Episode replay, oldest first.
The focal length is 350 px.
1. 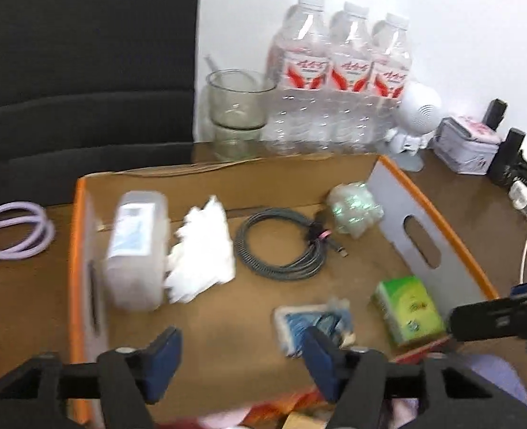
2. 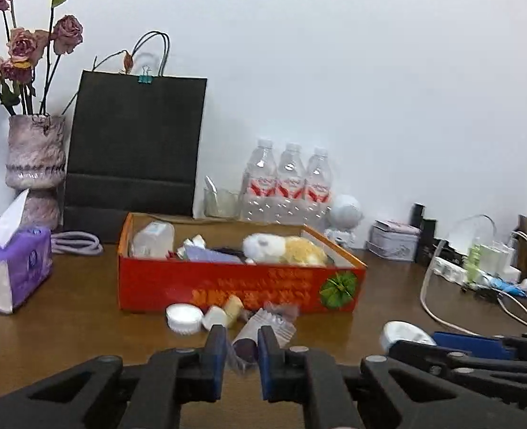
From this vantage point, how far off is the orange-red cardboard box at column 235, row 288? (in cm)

approximately 41.7cm

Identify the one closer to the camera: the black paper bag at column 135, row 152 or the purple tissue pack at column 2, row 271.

the purple tissue pack

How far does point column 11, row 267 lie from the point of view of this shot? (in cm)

approximately 32.0cm

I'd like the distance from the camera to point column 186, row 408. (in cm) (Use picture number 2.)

approximately 25.2cm

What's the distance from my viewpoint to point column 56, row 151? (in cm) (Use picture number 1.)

approximately 32.8cm

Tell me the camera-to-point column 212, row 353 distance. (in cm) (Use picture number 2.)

approximately 10.2cm

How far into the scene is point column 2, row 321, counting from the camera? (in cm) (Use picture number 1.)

approximately 24.1cm

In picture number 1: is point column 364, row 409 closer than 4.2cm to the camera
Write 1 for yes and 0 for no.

0

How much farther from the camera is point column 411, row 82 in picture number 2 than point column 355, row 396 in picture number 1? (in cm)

73.6cm

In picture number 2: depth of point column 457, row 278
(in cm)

approximately 69.4cm

